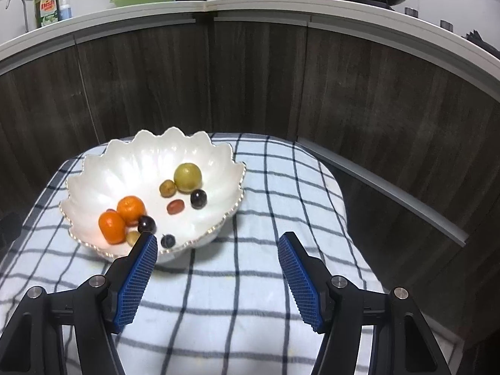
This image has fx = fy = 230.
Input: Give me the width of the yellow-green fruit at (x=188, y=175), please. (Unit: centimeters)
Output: I'd say 4.5 centimeters.
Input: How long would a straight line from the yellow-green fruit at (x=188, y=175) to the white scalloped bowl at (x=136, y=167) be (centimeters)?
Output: 12.3 centimeters
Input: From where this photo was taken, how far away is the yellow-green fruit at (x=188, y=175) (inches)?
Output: It's roughly 14.3 inches from the lens.
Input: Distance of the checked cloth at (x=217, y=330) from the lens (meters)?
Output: 0.210 meters from the camera.
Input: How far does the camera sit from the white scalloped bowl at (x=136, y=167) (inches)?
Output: The white scalloped bowl at (x=136, y=167) sits about 16.5 inches away.
